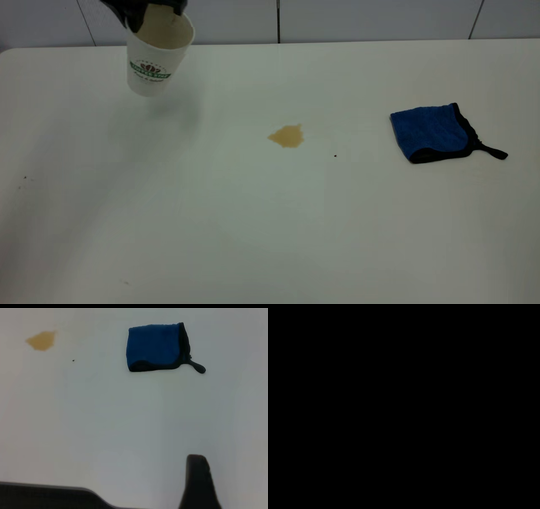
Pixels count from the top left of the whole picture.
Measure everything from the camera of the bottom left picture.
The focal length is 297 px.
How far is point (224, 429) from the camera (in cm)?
51.1
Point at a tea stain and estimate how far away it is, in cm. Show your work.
Position in the image: (42, 341)
Opposite edges: (31, 346), (54, 336)
Size in the image = sqrt((54 - 31)^2 + (346 - 336)^2) = 25 px
True size: about 5.1 cm
Distance = focal length * true size / size in the image = 297 * 5.1 / 25 = 60.6 cm
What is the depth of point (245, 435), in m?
0.504
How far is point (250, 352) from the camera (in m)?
0.595
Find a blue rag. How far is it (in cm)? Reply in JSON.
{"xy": [155, 347], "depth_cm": 59.2}
